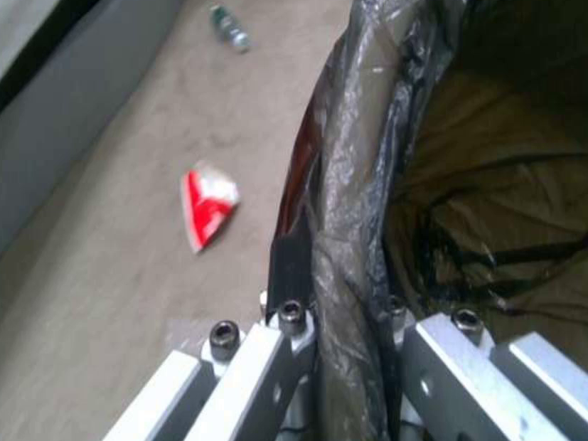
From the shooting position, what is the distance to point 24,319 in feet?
1.988

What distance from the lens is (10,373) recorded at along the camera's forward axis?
558 millimetres

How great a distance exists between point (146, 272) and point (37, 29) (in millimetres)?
408

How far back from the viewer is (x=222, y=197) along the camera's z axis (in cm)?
67.6

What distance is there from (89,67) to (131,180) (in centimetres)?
24.6

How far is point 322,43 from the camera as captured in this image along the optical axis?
0.983 m

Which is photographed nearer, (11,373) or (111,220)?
(11,373)

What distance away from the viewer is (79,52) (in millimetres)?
775

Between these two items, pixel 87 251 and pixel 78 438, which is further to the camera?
pixel 87 251

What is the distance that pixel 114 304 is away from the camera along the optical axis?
60.8cm

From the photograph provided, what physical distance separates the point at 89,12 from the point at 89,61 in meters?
0.087

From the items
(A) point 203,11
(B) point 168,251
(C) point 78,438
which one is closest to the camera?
(C) point 78,438

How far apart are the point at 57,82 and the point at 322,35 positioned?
2.227 feet

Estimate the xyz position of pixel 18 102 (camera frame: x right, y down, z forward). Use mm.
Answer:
(-540, -174, 664)

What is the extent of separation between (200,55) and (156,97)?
17.3 cm

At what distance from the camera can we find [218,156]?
766mm

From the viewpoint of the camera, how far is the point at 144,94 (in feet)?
3.072

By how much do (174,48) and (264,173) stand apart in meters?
0.544

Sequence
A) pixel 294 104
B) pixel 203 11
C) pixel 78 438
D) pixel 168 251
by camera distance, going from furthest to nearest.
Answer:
pixel 203 11 > pixel 294 104 > pixel 168 251 > pixel 78 438

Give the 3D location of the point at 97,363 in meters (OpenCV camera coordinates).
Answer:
(-0.319, 0.173, 0.556)

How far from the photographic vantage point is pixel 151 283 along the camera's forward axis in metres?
0.624

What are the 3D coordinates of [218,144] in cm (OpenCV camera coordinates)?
(-17.2, -13.1, 78.9)

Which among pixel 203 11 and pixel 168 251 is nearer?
pixel 168 251
